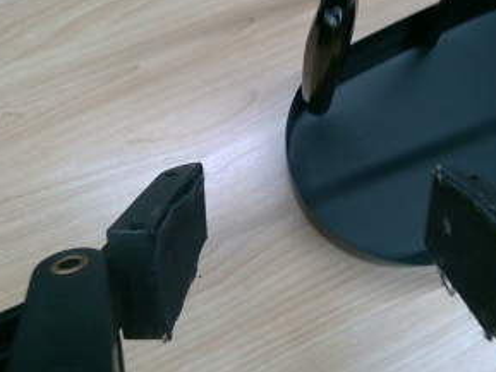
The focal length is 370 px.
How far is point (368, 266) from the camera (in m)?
0.236
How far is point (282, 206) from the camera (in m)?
0.249
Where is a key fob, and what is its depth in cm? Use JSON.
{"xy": [328, 40], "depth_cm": 16.7}
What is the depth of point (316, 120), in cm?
26.5
